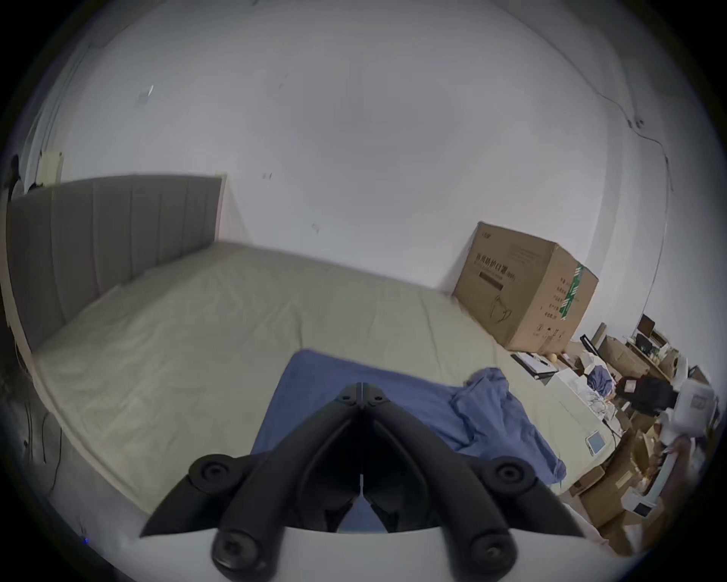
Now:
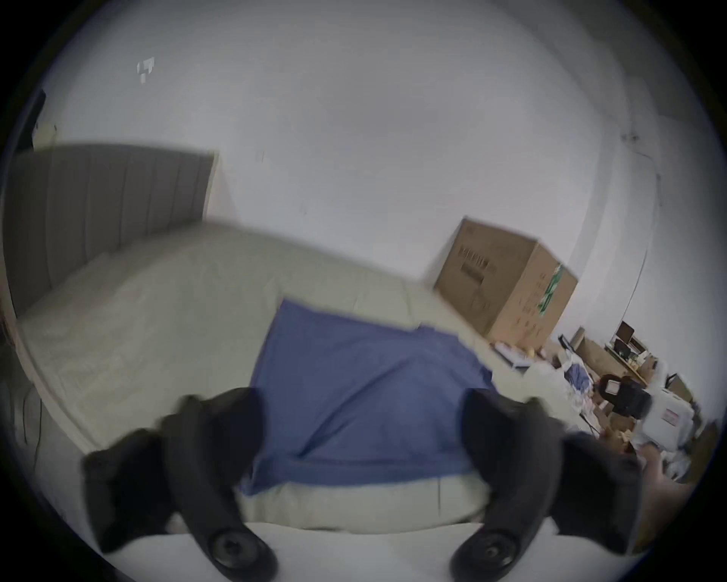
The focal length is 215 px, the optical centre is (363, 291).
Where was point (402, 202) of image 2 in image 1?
[415, 211]
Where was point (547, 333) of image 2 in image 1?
[569, 335]
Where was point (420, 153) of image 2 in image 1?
[429, 159]
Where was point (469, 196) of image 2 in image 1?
[483, 199]
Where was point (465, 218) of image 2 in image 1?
[480, 224]
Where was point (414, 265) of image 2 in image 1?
[430, 274]
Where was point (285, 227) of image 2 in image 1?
[298, 244]
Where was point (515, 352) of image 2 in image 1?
[537, 360]
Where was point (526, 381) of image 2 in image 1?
[550, 391]
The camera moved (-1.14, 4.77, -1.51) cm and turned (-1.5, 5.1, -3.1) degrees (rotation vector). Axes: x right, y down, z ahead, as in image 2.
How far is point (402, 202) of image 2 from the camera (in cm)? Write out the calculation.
Match in image 1: (415, 211)
Lens distortion: small
Without the rotation = (415, 211) rotated by (1.5, -5.1, 3.1) degrees = (400, 208)
Disparity in y = 208 - 202 = 6 px, too small to triangulate
Estimated depth ~ 116.6 cm
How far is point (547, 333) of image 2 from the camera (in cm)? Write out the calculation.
Match in image 1: (569, 335)
Lens distortion: too large to triangulate
Estimated depth ~ 92.9 cm
